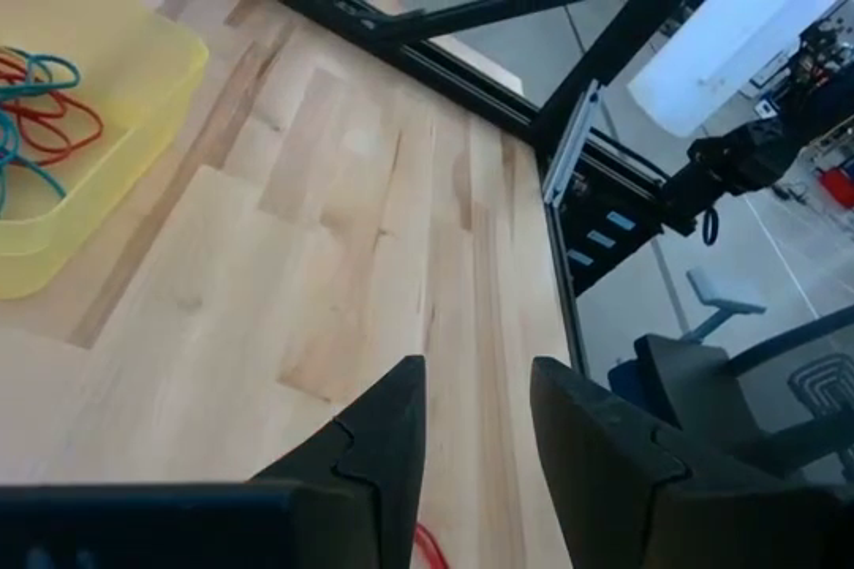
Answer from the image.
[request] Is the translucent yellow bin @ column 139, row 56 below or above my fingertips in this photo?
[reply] Above
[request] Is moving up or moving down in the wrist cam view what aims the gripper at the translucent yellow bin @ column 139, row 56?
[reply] Up
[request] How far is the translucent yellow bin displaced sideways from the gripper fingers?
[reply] 19 centimeters to the left
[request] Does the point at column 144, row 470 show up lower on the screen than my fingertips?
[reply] Yes
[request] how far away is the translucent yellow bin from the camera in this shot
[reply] About 30 centimeters
